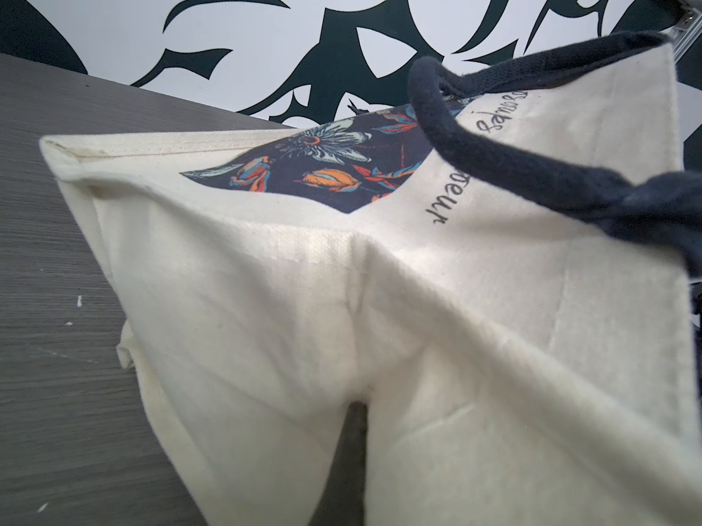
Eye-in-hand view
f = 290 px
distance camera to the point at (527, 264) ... 7 centimeters.
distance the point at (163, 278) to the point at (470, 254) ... 11 centimeters.
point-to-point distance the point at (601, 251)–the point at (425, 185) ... 7 centimeters.
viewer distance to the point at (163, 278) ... 11 centimeters.
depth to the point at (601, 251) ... 6 centimeters.
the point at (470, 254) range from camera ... 8 centimeters.
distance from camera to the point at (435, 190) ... 11 centimeters.
